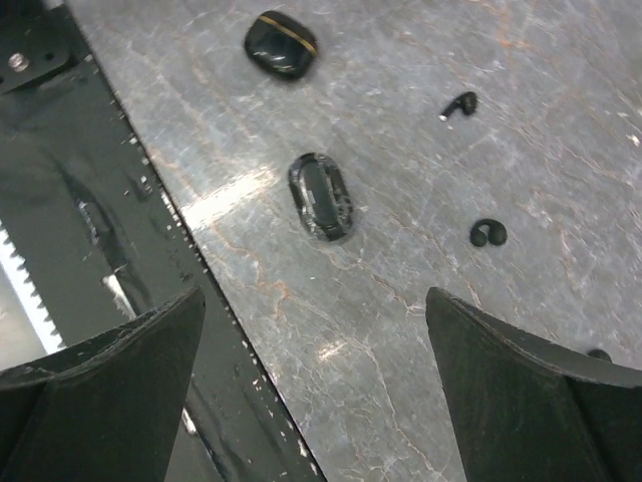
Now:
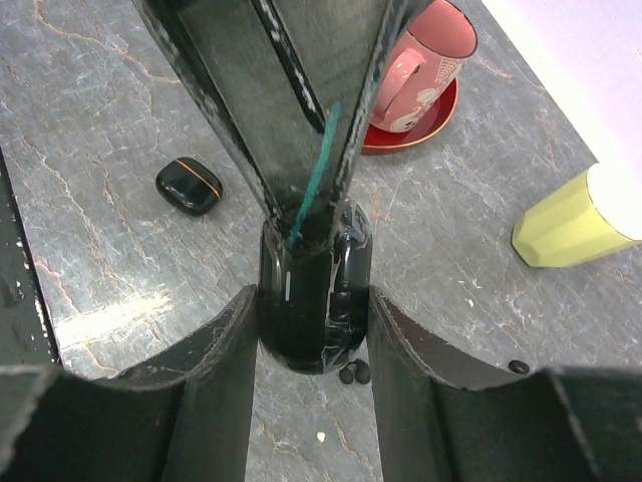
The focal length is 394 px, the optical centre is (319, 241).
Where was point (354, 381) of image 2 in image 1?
[487, 242]
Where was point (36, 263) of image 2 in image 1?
[153, 157]
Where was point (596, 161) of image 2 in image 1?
out of view
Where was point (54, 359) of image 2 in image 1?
[191, 245]
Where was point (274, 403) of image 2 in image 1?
[402, 270]
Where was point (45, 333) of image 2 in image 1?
[178, 223]
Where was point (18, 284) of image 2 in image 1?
[144, 179]
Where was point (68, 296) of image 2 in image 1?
[189, 185]
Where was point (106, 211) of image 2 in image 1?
[202, 92]
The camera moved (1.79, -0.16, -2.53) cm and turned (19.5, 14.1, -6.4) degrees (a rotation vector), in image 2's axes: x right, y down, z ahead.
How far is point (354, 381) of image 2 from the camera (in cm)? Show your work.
Same point in image 1: (487, 242)
Lens distortion: small
Without the rotation = (487, 242) rotated by (-19.5, -14.1, 6.4) degrees = (379, 391)
Shift in x = 379 - 354 = 25 px
Pixels from centre = 379 - 319 = 60 px
Depth = (focal length · move right - pixels from centre · move ahead) / shift = (394 · 1.79 - 60 · (-2.53)) / 25 = (705.26 - (-151.8)) / 25 = 857.06 / 25 = 34.3 cm
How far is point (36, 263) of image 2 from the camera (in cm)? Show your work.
Same point in image 1: (153, 157)
Lens distortion: small
Without the rotation = (153, 157) rotated by (-19.5, -14.1, 6.4) degrees = (33, 265)
Shift in x = 33 - 36 = -3 px, too small to triangulate
Depth by eye ≈ 29.4 cm
